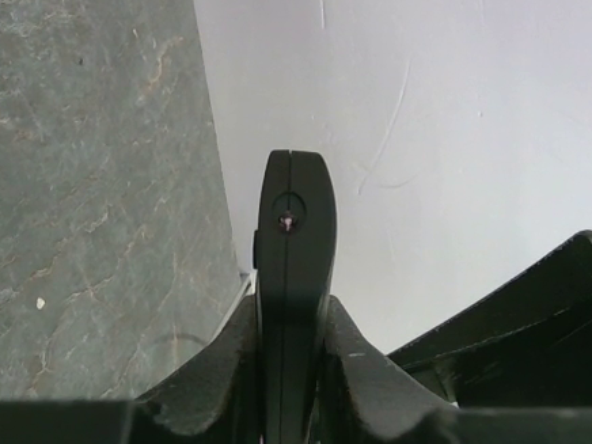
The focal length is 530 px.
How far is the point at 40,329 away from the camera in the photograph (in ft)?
0.969

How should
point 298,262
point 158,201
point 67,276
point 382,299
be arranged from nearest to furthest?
point 298,262
point 67,276
point 158,201
point 382,299

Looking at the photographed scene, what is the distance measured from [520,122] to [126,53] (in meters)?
0.534

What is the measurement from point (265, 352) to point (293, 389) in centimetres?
1.3

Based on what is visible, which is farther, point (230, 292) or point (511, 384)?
point (230, 292)

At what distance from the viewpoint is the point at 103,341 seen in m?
0.363

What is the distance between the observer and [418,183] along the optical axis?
2.527 feet

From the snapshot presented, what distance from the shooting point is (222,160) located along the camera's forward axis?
0.771m

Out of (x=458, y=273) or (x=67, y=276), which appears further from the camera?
(x=458, y=273)

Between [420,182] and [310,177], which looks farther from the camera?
[420,182]

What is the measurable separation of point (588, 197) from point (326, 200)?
0.780 metres

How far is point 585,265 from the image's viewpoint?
0.161 metres

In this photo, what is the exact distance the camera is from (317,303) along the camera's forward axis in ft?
0.296

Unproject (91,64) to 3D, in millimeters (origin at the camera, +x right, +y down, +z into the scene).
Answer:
(-151, -116, 396)

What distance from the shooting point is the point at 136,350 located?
16.24 inches

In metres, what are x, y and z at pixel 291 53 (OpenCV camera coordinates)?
(-0.007, -0.230, 0.735)

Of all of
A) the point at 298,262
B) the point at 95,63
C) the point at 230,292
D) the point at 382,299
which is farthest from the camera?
the point at 382,299

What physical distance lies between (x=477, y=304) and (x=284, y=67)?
61.1 cm

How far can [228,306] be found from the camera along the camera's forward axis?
70.2cm

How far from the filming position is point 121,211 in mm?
415

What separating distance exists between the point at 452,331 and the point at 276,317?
111 millimetres

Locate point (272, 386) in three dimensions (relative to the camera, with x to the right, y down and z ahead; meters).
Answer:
(-0.005, 0.032, 0.104)

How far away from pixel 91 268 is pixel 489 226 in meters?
0.596
